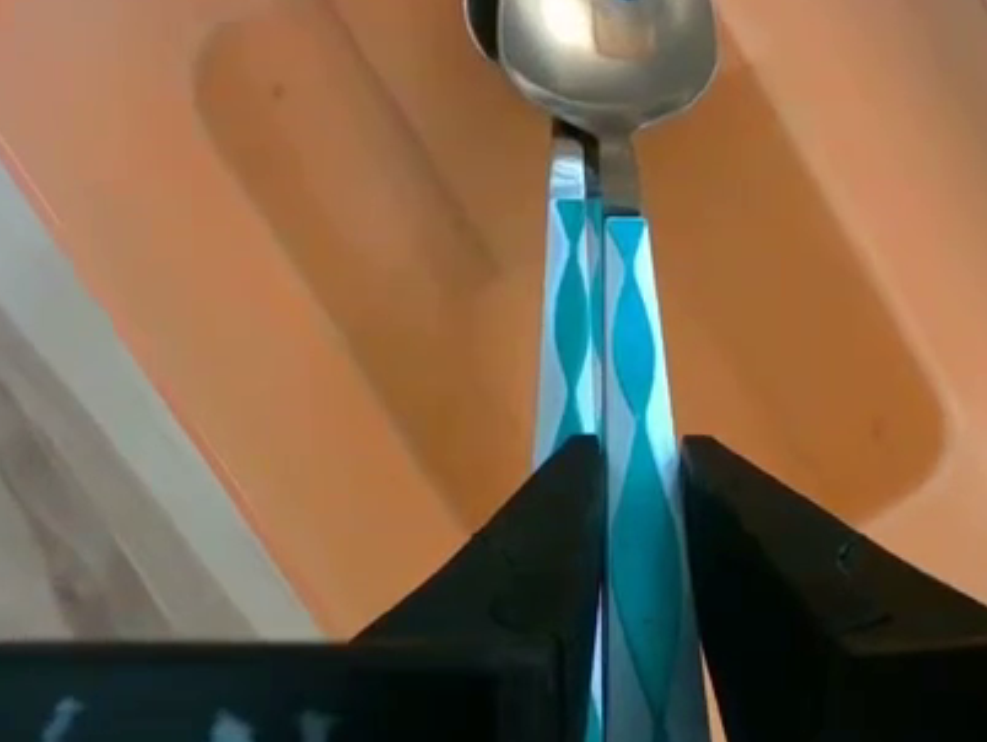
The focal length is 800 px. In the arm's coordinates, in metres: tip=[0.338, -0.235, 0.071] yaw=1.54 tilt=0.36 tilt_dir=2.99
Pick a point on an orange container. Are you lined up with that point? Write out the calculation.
Orange container: at (244, 109)
Going straight down, the gripper lands at: (657, 475)
Error right in the picture ≈ -0.079 m
Error up in the picture ≈ 0.067 m
Picture right, in the arm's axes = (cos(yaw), sin(yaw)) = (cos(1.54), sin(1.54)) = (0.031, 1.000)
Picture up, in the arm's axes = (-sin(yaw), cos(yaw)) = (-1.000, 0.031)
Move = error right · picture right + error up · picture up = -0.079 · (0.031, 1.000) + 0.067 · (-1.000, 0.031) = (-0.069, -0.077) m
Target = tip + move = (0.338, -0.235) + (-0.069, -0.077) = (0.269, -0.312) m
Distance to move = √((-0.069)² + (-0.077)²) = 0.103 m
Lined up (within 0.02 m)? 0.103 ≥ 0.02, so no
